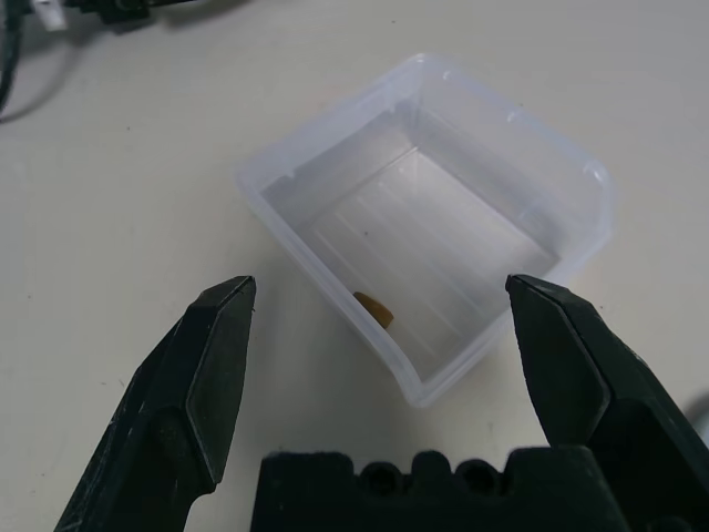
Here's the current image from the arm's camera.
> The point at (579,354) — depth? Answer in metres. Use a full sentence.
Relative to the camera, the point at (579,354) sits at a depth of 0.087 m.
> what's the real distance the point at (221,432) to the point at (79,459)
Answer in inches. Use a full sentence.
The point at (79,459) lies at a distance from the point at (221,432) of about 4.7 in.
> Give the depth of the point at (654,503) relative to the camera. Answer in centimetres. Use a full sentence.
In this image, the depth of the point at (654,503) is roughly 7.1 cm.
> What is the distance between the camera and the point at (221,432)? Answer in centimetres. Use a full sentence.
From where the picture was taken, the point at (221,432) is about 9.2 cm away.
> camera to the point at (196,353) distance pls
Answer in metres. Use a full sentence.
The z-distance from the camera to the point at (196,353) is 0.087 m.
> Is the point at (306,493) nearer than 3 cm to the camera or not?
No
